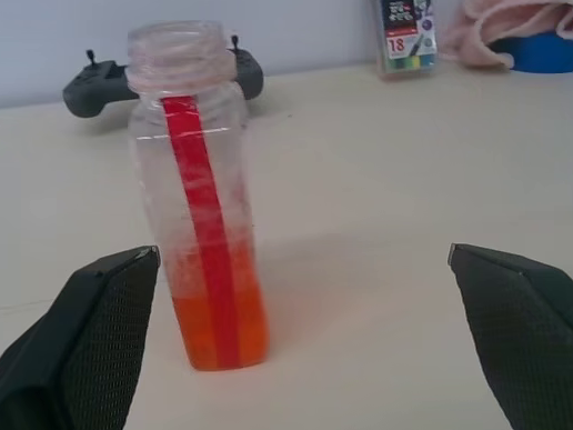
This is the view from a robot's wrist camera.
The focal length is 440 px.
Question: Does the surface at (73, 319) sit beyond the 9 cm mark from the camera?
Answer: No

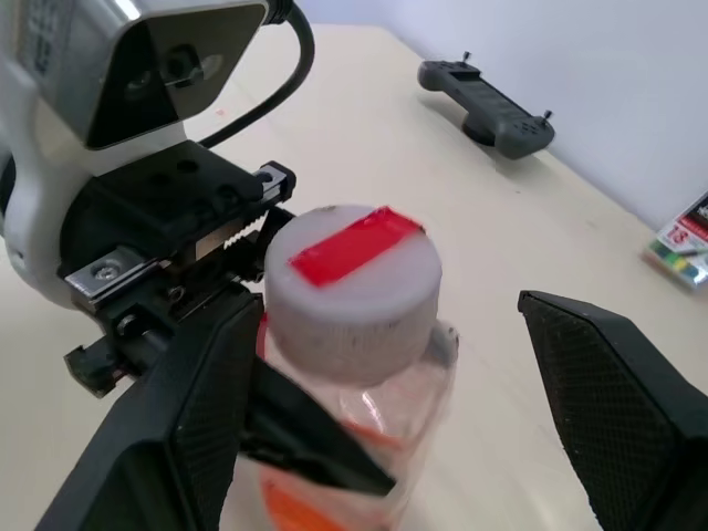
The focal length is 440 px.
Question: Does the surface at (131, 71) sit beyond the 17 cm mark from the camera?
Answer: No

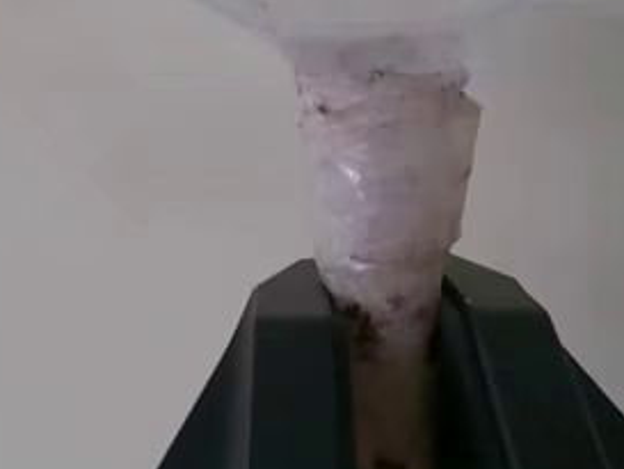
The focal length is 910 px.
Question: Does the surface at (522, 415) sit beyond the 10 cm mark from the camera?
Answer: No

